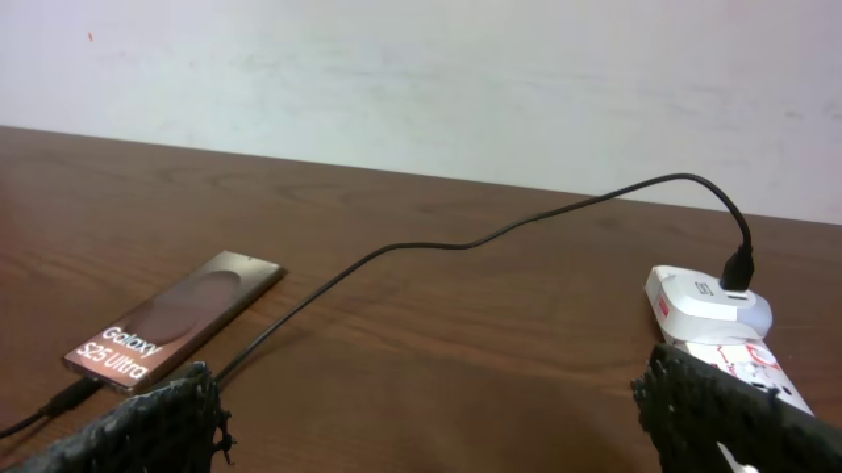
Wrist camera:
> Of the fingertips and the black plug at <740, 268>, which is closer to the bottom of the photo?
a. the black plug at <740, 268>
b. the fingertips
b
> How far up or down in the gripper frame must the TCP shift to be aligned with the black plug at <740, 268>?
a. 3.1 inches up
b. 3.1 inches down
b
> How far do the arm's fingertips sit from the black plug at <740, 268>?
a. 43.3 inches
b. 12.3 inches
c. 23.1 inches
b
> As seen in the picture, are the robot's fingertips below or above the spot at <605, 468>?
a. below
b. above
b
